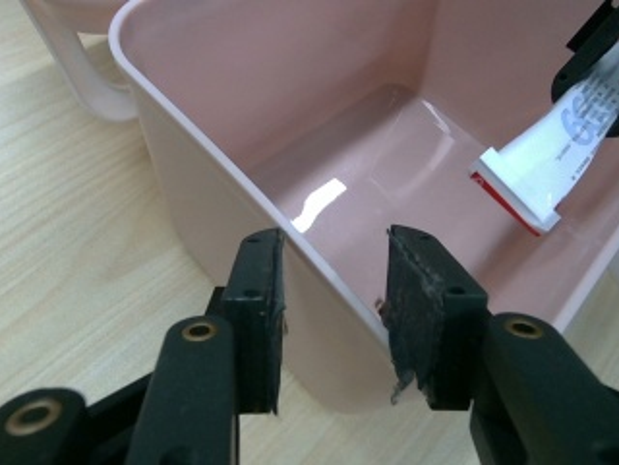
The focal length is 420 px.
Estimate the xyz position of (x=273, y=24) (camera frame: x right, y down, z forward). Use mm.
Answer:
(-16, -94, 189)

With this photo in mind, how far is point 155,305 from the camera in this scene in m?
0.212

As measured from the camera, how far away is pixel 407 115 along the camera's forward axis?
0.960ft

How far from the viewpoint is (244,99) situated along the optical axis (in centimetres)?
20.8

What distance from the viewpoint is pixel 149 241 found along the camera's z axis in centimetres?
22.7

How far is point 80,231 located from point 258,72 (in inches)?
5.02

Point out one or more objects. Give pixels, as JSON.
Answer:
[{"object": "pink box", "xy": [211, 126]}]

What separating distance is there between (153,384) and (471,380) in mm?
54

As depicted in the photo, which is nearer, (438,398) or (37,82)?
(438,398)

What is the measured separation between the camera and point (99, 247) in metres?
0.221

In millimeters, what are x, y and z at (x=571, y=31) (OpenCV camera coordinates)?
(134, -102, 215)

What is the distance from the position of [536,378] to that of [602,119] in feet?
0.482

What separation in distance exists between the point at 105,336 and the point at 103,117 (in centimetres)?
13.6

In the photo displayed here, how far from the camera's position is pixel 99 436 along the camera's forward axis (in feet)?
0.197

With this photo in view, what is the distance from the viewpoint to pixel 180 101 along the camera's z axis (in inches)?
7.03

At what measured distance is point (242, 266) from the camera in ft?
0.271

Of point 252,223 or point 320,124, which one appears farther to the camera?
point 320,124

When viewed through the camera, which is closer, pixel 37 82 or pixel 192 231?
pixel 192 231
